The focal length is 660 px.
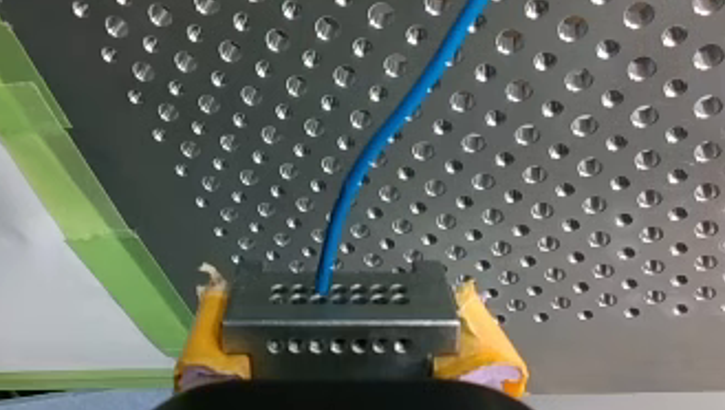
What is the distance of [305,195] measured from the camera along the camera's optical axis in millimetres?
298

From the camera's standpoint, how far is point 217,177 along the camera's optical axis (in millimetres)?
300

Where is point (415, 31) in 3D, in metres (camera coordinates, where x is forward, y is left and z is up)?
(0.237, -0.019, 0.061)

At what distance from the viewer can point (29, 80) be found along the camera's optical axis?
0.911ft

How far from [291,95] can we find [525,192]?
0.103 m

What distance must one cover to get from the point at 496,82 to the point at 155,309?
24.4cm

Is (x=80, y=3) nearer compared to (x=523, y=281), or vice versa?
(x=80, y=3)

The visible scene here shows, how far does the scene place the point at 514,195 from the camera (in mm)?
282

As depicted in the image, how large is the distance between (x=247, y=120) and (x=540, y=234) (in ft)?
0.442

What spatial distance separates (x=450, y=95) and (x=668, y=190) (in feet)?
0.307

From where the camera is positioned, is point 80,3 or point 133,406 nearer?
point 80,3

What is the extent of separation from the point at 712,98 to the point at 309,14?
0.466ft

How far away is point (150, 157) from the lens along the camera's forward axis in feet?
0.977

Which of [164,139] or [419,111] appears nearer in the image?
[419,111]

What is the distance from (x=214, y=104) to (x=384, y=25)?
3.20 inches

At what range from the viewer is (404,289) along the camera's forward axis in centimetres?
11.9

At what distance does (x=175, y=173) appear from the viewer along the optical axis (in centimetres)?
30.2

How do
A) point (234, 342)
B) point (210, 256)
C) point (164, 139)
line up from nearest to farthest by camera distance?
point (234, 342), point (164, 139), point (210, 256)

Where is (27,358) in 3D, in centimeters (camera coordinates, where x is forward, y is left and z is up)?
(45.9, 23.8, -10.9)

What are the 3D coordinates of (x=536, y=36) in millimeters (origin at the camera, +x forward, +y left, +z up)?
(229, -59, 57)

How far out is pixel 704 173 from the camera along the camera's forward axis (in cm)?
25.7

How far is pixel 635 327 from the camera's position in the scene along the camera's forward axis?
1.060ft

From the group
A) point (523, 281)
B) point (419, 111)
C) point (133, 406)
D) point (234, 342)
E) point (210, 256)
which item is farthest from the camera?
point (133, 406)
